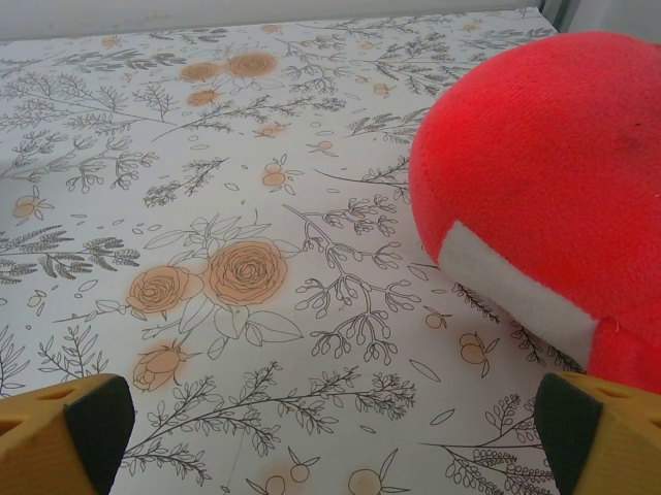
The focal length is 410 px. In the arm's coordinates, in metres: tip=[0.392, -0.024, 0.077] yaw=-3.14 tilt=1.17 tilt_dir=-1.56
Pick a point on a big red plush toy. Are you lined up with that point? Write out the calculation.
Big red plush toy: pixel (548, 175)
Going straight down, the gripper lands at: (340, 462)
Offset right in the picture ~ 0.063 m
Offset up in the picture ~ 0.056 m
Picture right, in the arm's axes = (cos(yaw), sin(yaw)) = (cos(-3.14), sin(-3.14)) = (-1.000, -0.002)
Picture up, in the arm's axes = (-sin(yaw), cos(yaw)) = (0.002, -1.000)
Move = offset right * picture right + offset up * picture up = 0.063 * (-1.000, -0.002) + 0.056 * (0.002, -1.000) = (-0.063, -0.056) m
New position = tip + move = (0.392, -0.024) + (-0.063, -0.056) = (0.329, -0.080) m
Length of the move = sqrt((-0.063)**2 + (-0.056)**2) = 0.084 m
Lined up (within 0.02 m)? 0.084 >= 0.02, so no
